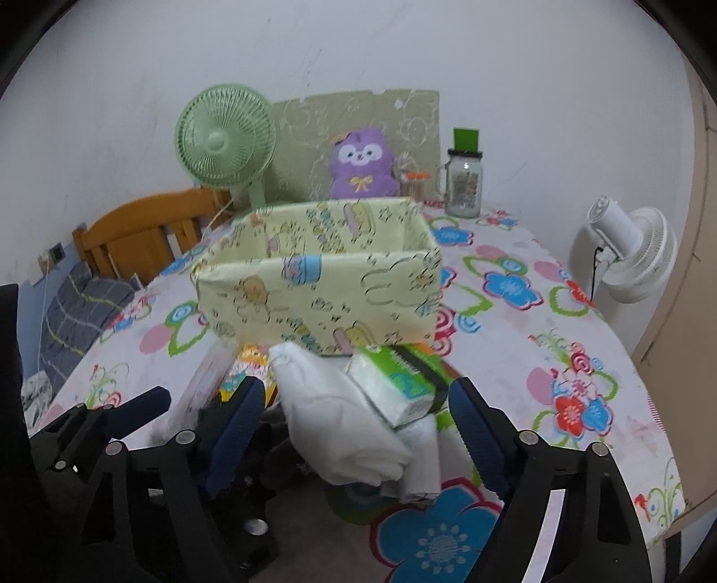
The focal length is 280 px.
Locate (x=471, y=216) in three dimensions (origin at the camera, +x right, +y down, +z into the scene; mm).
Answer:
(232, -183, 500)

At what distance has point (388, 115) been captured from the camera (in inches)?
20.54

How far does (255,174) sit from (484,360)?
0.491 metres

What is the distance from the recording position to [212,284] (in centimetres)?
19.3

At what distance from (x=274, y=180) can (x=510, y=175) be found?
60.6 cm

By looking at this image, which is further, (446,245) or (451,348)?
(446,245)

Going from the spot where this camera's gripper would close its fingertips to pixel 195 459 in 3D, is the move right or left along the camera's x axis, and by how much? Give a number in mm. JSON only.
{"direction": "left", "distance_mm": 47}

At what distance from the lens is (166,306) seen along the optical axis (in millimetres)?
340

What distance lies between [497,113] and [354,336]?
25.23 inches

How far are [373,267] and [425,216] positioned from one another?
397mm

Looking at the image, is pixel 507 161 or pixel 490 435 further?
pixel 507 161

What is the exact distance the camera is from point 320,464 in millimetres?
98

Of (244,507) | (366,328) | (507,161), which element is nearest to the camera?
(244,507)

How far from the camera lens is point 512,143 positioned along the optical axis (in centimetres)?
50.9

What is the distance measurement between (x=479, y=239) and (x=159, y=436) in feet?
1.660

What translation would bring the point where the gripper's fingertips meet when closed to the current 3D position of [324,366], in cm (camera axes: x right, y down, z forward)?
(-1.9, -0.4, 1.8)

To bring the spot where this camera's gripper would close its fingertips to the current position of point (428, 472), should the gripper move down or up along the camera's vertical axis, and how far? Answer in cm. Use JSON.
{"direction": "down", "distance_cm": 5.9}

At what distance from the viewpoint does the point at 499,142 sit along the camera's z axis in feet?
1.688

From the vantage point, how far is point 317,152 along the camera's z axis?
0.593 metres

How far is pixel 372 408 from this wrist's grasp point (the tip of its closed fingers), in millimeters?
29

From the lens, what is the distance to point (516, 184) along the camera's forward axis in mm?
567

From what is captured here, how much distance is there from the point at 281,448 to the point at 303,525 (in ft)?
0.186

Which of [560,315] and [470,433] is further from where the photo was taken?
[560,315]

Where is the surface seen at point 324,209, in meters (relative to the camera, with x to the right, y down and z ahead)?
(-0.037, -0.114, 0.305)

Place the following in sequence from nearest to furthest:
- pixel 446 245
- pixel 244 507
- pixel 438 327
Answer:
pixel 244 507
pixel 438 327
pixel 446 245

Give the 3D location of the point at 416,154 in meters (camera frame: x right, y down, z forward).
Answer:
(0.142, -0.362, 0.570)

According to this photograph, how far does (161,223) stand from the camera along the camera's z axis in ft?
2.291
